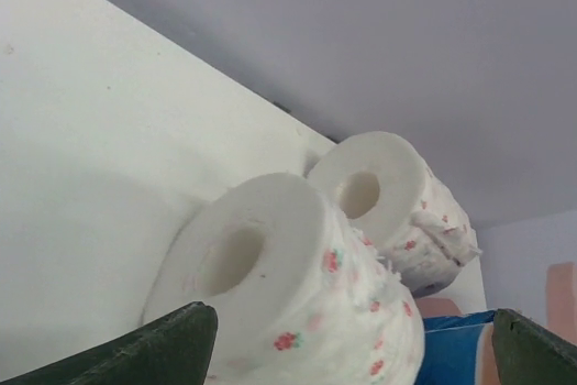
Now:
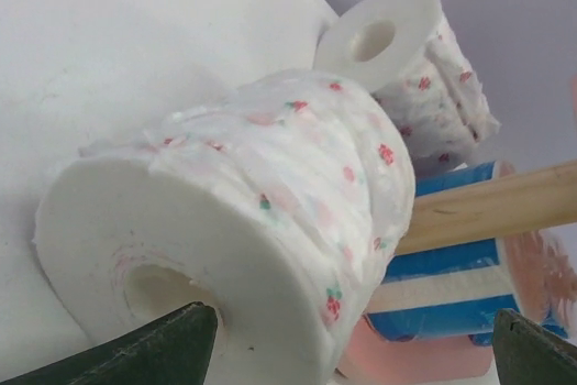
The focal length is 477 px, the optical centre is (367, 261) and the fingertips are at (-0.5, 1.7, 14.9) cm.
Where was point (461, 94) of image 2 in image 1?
[444, 241]
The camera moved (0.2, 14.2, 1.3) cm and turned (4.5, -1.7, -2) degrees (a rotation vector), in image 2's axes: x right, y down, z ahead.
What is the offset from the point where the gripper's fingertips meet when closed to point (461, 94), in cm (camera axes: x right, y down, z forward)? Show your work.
In image 1: (444, 241)
Lens distortion: small
With the camera's turn undone = (444, 241) rotated by (-4.5, 1.7, 2) degrees = (459, 281)
Disparity in y = 281 − 94 = 187 px
Pixels from centre = 281 − 261 = 20 px
Depth = (focal length × move down − pixels from centre × move ahead) / disparity = (477 × 14.2 − 20 × 1.3) / 187 = (6773.4 − 26) / 187 = 6747.4 / 187 = 36.1 cm
Right of the camera = (x − centre x) × depth / focal length = (461 − 367) × 36.1 / 477 = 7.1 cm
Down from the camera = (y − centre y) × depth / focal length = (94 − 261) × 36.1 / 477 = -12.6 cm
From the fingertips = (right, down, depth) − fingertips = (7.1, -12.6, 36.1) − (-0.5, 1.7, 14.9) = (7.6, -14.3, 21.2) cm
Between the fingers? no
